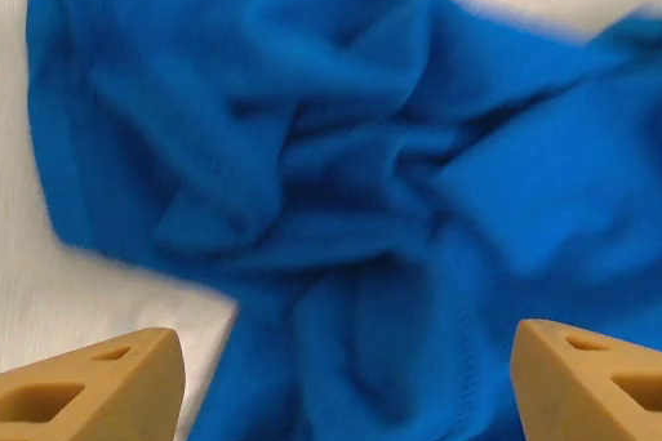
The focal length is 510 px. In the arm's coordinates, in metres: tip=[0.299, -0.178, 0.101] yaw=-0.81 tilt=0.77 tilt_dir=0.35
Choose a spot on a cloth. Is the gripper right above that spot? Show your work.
Cloth: at (274, 120)
Going straight down, the gripper lands at: (256, 319)
Offset right in the picture ~ 0.000 m
Offset up in the picture ~ 0.062 m
Picture right, in the arm's axes = (cos(yaw), sin(yaw)) = (cos(-0.81), sin(-0.81)) = (0.689, -0.724)
Picture up, in the arm's axes = (-sin(yaw), cos(yaw)) = (0.724, 0.689)
Move = offset right * picture right + offset up * picture up = 0.000 * (0.689, -0.724) + 0.062 * (0.724, 0.689) = (0.045, 0.043) m
Target = tip + move = (0.299, -0.178) + (0.045, 0.043) = (0.344, -0.135) m
Length of the move = sqrt(0.045**2 + 0.043**2) = 0.062 m
Lined up (within 0.02 m)? 0.062 >= 0.02, so no
